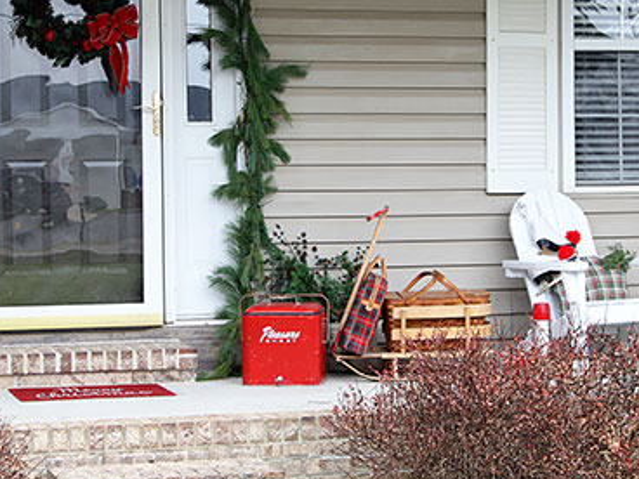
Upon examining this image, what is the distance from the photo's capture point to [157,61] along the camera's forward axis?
6.37 meters

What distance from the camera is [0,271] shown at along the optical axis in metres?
6.26

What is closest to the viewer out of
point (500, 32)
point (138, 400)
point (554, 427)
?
point (554, 427)

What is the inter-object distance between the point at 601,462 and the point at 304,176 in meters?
2.53

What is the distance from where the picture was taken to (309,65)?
21.4 feet

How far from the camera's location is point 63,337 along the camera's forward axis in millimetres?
6298

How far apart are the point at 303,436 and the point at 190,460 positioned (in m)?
0.42

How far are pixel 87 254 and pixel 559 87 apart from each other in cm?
237

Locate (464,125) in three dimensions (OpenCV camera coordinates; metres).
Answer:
(0.69, -0.54, 6.69)

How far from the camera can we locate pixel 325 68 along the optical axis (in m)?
6.54

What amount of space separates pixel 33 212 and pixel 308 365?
55.0 inches

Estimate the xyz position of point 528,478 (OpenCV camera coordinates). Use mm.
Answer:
(646, 736, 4378)

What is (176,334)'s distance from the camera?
6.42 meters

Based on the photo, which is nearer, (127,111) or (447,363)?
(447,363)

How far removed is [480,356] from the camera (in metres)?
4.50

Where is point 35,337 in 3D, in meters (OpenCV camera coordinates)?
(-1.24, 0.43, 6.26)

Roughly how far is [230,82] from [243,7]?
13.7 inches

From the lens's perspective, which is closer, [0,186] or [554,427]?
[554,427]

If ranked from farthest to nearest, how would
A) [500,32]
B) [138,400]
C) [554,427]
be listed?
[500,32]
[138,400]
[554,427]

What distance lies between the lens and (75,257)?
20.8ft

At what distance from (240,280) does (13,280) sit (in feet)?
3.26

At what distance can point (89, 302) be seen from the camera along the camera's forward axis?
636 centimetres
